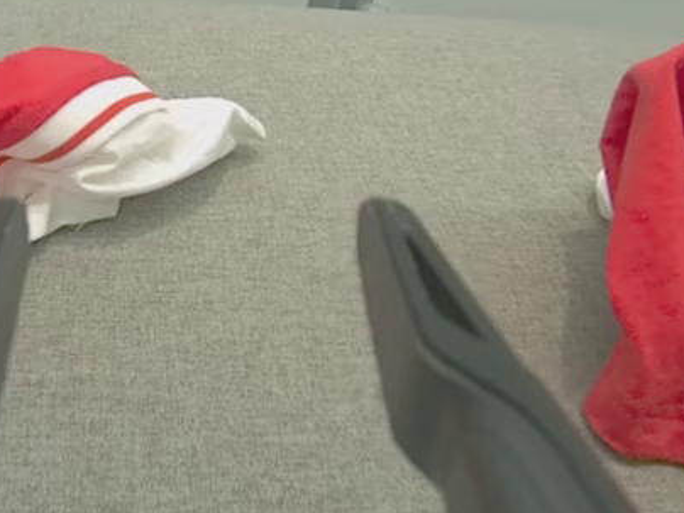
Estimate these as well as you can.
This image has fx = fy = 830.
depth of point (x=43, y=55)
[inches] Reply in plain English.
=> Estimated at 10.0 in.
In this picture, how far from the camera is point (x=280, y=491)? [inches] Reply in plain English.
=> Estimated at 8.5 in.
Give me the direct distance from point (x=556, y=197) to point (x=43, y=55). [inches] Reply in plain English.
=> About 7.7 in.
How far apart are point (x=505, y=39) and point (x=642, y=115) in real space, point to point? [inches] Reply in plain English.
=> I'd say 7.7 in.
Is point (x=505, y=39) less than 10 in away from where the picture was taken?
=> No
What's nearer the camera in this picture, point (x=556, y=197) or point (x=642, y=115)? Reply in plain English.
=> That would be point (x=642, y=115).
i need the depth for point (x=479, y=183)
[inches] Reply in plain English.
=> Close to 13.0 in.
